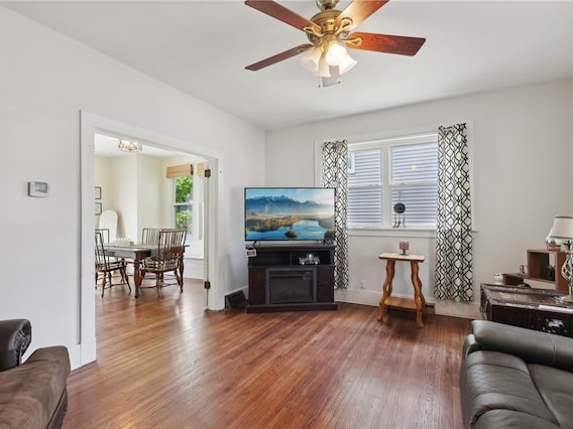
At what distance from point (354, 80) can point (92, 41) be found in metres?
2.38

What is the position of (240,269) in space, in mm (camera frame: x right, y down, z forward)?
(-685, 812, 4377)

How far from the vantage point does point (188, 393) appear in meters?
1.99

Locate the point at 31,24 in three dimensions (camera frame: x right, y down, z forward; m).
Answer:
(-1.81, -1.35, 2.04)

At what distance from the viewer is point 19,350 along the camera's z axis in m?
1.43

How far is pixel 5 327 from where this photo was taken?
142cm

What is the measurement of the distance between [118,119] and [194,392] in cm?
232

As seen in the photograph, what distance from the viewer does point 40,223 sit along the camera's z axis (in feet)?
6.84

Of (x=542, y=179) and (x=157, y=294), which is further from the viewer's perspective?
(x=157, y=294)

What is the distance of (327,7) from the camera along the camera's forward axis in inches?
72.9

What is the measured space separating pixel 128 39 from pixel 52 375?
234 cm

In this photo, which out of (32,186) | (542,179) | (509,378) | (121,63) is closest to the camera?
(509,378)

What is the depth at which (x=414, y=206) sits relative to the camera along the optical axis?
398cm

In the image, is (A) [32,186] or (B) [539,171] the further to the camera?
(B) [539,171]

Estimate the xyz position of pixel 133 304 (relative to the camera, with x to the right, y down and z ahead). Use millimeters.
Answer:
(-2146, 1265, 4092)

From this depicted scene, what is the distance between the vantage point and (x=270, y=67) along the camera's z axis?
2805 millimetres

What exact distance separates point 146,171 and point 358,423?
20.4ft

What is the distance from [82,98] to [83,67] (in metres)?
0.25

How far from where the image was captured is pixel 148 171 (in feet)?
21.2

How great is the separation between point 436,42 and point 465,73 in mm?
777

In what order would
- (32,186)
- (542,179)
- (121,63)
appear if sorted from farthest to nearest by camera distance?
(542,179)
(121,63)
(32,186)

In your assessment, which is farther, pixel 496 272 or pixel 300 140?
pixel 300 140

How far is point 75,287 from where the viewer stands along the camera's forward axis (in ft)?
7.54
